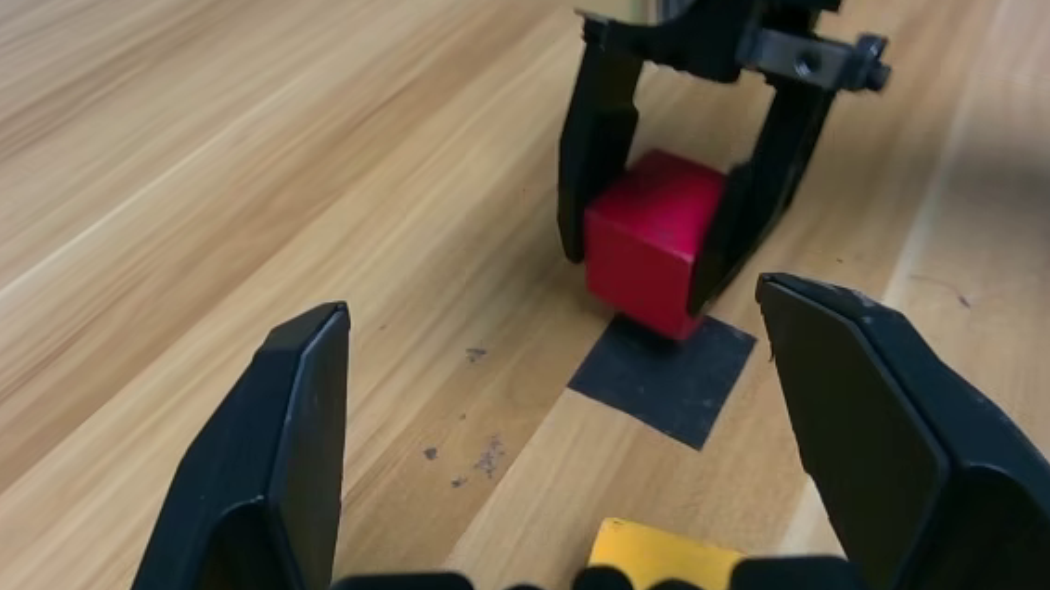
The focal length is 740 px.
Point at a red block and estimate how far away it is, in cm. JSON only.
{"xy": [652, 242], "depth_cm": 22.7}
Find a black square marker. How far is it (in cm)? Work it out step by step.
Position in the image: (674, 373)
Edge pixels: (602, 334), (727, 394)
Span in pixels = √((727 - 602)² + (394 - 334)²) = 139 px
Real span ≈ 4.8 cm
Depth = focal length · real span / span in pixels = 740 · 4.8 / 139 = 25.6 cm
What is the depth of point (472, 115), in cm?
36.5
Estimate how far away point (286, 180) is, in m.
0.339
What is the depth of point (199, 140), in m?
0.361
